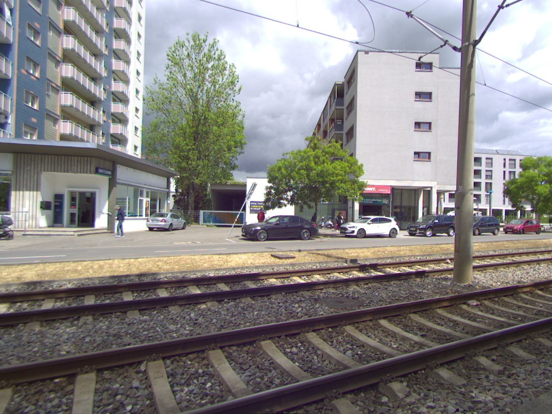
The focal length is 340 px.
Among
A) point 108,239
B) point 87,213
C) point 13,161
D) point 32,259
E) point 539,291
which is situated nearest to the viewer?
point 539,291

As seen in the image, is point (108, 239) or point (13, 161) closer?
point (108, 239)

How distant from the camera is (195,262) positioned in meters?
8.86

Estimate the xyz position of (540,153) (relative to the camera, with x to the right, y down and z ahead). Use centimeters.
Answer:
(2856, -550, 3631)

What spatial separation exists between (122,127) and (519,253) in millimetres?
47246

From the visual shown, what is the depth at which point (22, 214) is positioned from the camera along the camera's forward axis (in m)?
19.3

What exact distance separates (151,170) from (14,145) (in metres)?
9.88

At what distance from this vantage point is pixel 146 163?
2560 cm

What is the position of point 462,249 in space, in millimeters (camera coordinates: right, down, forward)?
(4331, 948, 7821)

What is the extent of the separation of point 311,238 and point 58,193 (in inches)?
620

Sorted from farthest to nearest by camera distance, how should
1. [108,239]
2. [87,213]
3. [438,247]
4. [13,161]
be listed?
1. [87,213]
2. [13,161]
3. [108,239]
4. [438,247]

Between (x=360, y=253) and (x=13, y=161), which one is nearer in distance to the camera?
(x=360, y=253)

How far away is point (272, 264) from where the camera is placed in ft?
30.6

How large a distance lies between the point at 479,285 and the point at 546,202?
36.8 metres

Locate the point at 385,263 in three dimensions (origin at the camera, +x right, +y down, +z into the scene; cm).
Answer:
(333, 165, 1028)

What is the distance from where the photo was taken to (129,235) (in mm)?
17983

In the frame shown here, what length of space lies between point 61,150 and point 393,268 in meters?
19.4

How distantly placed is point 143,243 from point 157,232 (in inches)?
203

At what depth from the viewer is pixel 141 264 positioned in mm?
8262

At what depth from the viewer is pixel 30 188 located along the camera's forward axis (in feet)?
63.7

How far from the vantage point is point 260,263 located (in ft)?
30.2

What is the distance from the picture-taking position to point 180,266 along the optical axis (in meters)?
8.21

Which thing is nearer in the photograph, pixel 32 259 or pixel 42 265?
pixel 42 265
